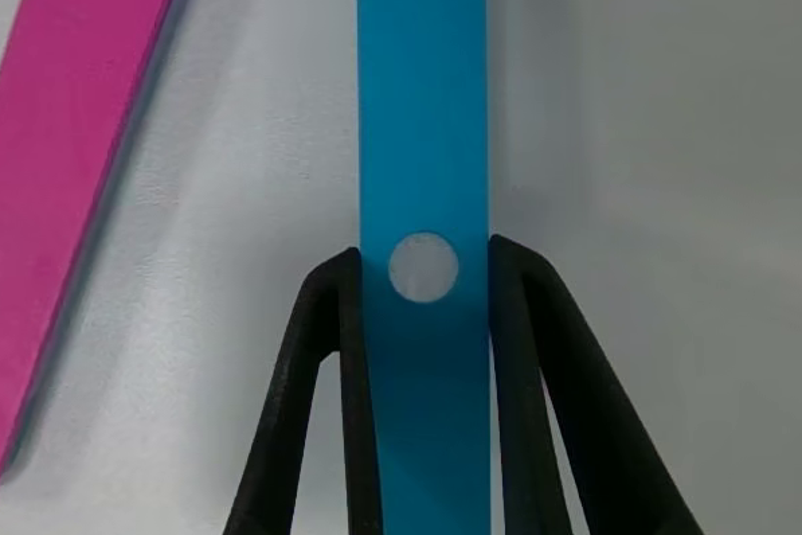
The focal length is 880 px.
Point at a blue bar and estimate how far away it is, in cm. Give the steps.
Location: (422, 86)
Edge pixels: (363, 262), (487, 261)
Size in pixels = √((487 − 363)² + (262 − 261)²) = 124 px
Physical size ≈ 1.8 cm
Distance from the camera = focal length × physical size / size in pixels = 880 × 1.8 / 124 = 12.8 cm
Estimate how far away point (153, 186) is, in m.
0.144
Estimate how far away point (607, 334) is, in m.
0.145
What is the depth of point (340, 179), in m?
0.142
